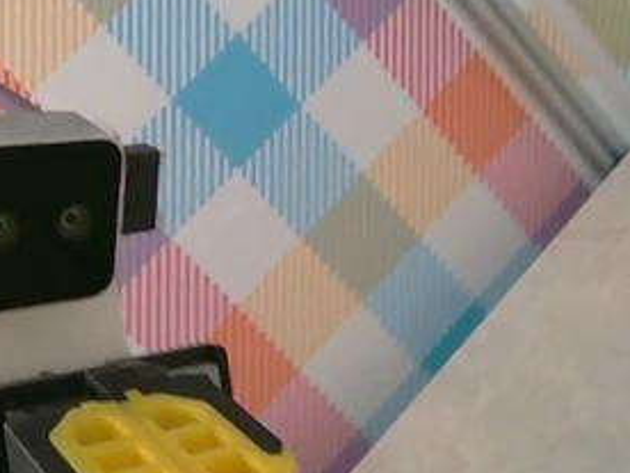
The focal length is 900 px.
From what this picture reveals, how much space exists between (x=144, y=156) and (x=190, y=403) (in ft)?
0.201

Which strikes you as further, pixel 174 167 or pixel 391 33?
pixel 391 33

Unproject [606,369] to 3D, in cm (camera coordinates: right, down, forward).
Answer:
(20.5, 9.4, 66.1)

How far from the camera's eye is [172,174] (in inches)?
31.30

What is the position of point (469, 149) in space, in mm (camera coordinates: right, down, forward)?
(150, -86, 907)

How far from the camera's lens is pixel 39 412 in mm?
192

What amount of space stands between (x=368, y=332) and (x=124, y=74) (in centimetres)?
33.2

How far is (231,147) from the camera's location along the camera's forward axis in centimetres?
81.4

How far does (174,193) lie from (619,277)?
1.239 feet

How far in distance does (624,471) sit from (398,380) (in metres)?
0.329

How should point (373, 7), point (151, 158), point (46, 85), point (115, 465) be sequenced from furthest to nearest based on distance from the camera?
1. point (373, 7)
2. point (46, 85)
3. point (151, 158)
4. point (115, 465)

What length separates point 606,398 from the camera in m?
0.637

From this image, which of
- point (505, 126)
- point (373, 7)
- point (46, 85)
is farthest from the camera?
point (505, 126)

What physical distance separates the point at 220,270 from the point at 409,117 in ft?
0.785

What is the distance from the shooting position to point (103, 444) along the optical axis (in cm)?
18.2

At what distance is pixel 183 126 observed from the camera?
2.617ft

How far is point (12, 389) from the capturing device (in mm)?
204

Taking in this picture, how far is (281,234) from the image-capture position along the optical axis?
0.833 m

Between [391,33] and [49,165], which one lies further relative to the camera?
[391,33]

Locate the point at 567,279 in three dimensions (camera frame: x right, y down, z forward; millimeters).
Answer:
(214, 37, 793)

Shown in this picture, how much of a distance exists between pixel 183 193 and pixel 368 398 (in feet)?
0.875

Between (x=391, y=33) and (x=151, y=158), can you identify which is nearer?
(x=151, y=158)

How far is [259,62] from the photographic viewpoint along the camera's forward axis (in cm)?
82.3
